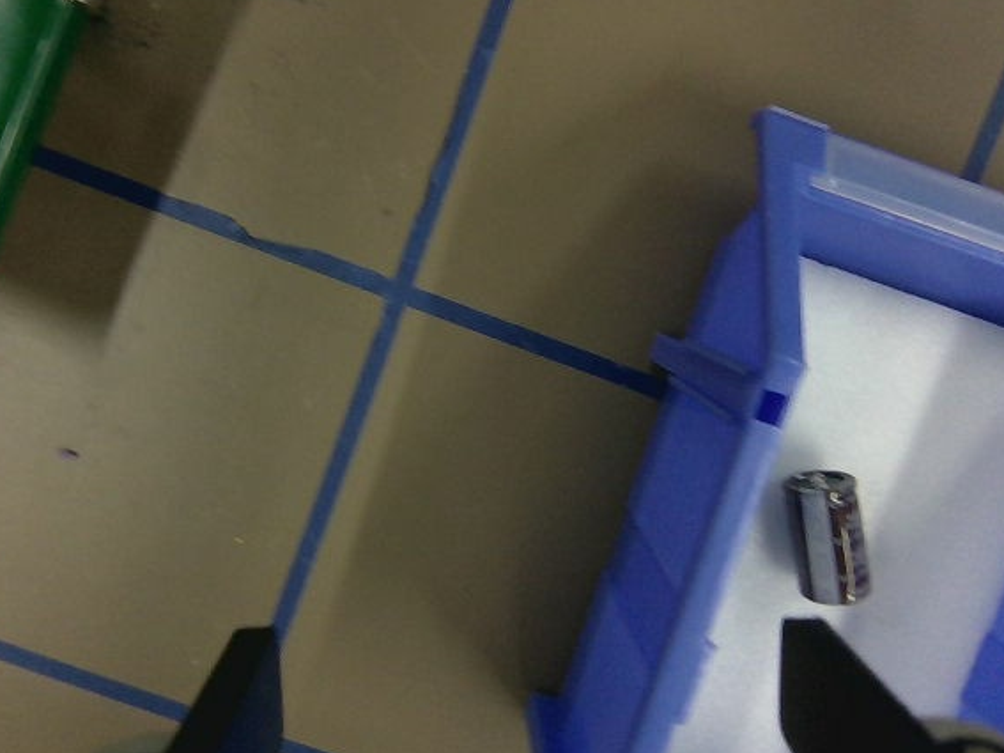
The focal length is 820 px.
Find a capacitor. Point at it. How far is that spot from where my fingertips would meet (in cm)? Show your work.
Where the fingertips would meet: at (524, 637), depth ≈ 16.0 cm
Capacitor: at (826, 525), depth ≈ 37.1 cm
Ahead = object depth − fingertip depth = 37.1 − 16.0 = 21.1 cm
Right of the fingertips ≈ 15.1 cm
Down from the fingertips ≈ 2.9 cm
Distance = √(ahead² + right² + down²) = √(21.1² + 15.1² + 2.9²) = 26.1 cm
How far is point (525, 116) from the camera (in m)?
0.385
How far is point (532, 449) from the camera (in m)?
0.404
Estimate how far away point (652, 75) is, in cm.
38.3
